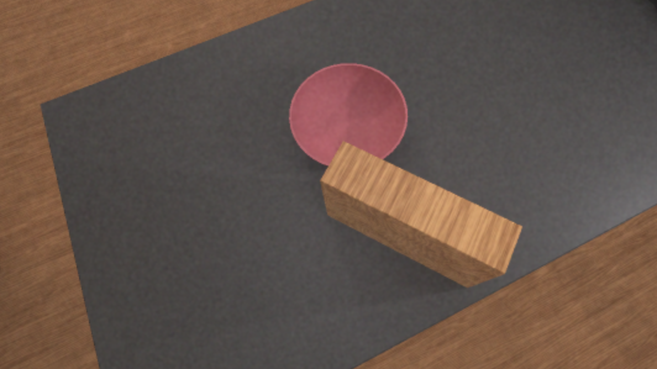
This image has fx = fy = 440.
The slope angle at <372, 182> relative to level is 0°.
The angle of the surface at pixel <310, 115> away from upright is 53°.
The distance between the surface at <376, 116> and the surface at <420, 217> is 9.3 in.
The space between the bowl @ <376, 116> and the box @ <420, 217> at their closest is 0.2 in.
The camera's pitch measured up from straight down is 18°.
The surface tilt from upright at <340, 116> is 90°.
